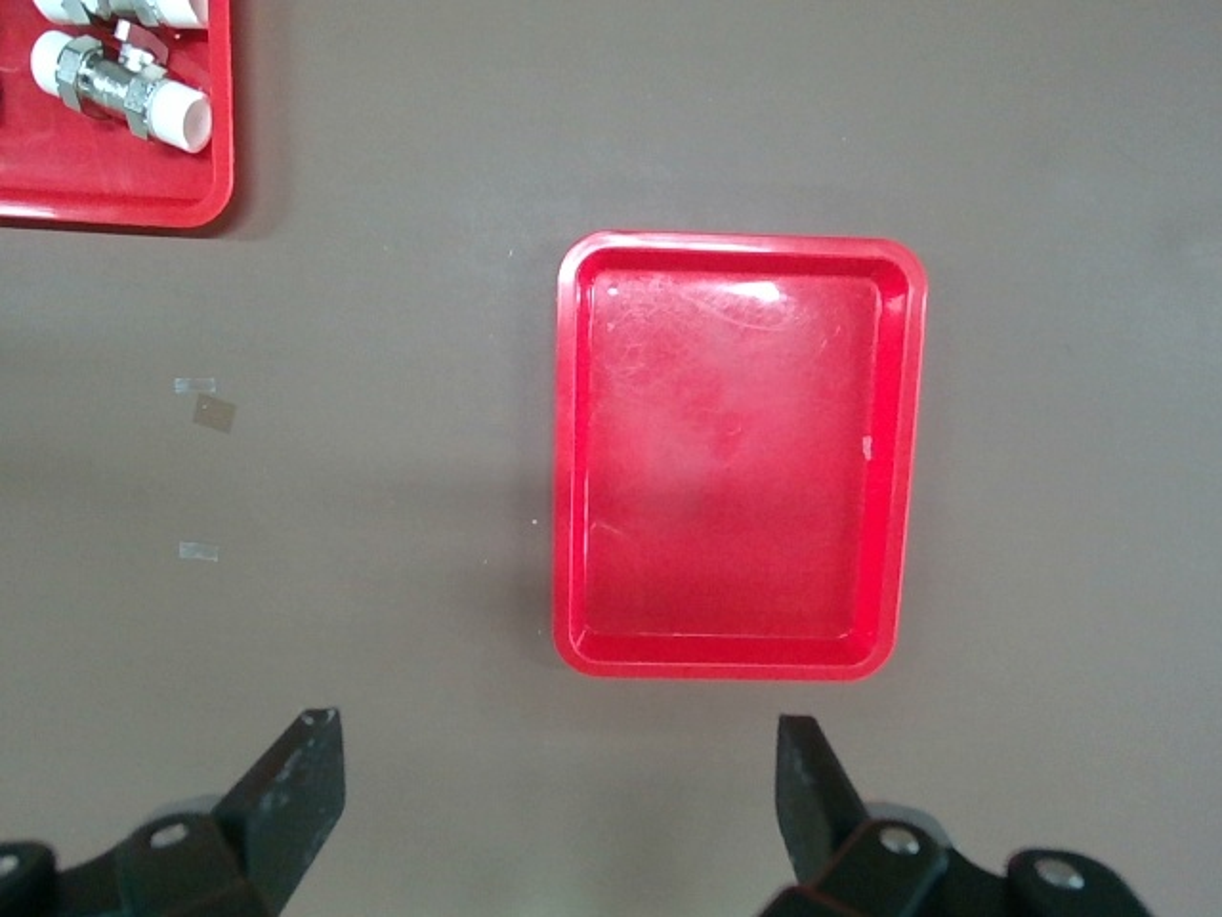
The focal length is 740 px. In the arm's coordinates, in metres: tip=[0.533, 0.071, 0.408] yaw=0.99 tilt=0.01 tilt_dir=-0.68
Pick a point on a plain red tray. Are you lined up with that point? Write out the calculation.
Plain red tray: at (741, 660)
Where the gripper would land: (597, 471)
Offset right in the image ~ 0.109 m
Offset up in the image ~ -0.148 m
Image right, in the arm's axes = (cos(yaw), sin(yaw)) = (cos(0.99), sin(0.99)) = (0.549, 0.836)
Image up, in the arm's axes = (-sin(yaw), cos(yaw)) = (-0.836, 0.549)
Move = offset right * image right + offset up * image up = 0.109 * (0.549, 0.836) + (-0.148) * (-0.836, 0.549) = (0.184, 0.010) m
New position = tip + move = (0.533, 0.071) + (0.184, 0.010) = (0.717, 0.081) m
Distance to move = sqrt(0.184**2 + 0.010**2) = 0.184 m
Lined up (within 0.02 m)? 0.184 >= 0.02, so no
